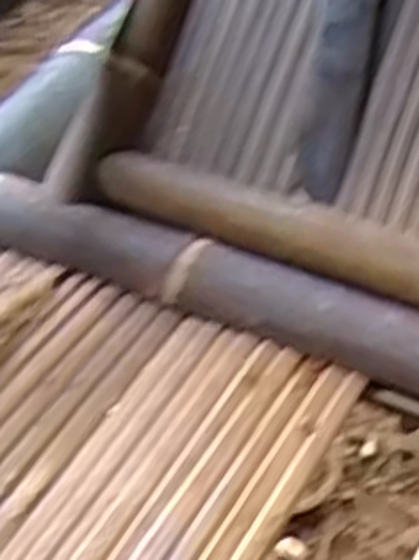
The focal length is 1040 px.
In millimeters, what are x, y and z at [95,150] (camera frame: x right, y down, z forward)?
(-73, -83, 683)

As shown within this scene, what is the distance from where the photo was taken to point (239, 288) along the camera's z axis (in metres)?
0.62

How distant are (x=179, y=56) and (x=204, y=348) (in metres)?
0.21

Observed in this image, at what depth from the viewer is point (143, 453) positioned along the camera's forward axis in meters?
0.56

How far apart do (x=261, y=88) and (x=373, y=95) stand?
2.95 inches

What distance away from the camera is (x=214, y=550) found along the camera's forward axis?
1.690 feet

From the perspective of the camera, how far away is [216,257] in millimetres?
638

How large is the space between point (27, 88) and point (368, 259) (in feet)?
1.01

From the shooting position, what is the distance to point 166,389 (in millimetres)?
592

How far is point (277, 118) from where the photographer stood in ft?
2.19

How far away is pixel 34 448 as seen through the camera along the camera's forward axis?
1.846 ft

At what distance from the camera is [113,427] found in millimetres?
572

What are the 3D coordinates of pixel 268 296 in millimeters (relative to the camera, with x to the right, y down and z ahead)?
(35, 10, 616)

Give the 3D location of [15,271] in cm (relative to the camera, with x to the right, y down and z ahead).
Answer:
(-12.1, -0.5, 67.2)

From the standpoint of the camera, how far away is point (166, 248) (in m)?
0.67
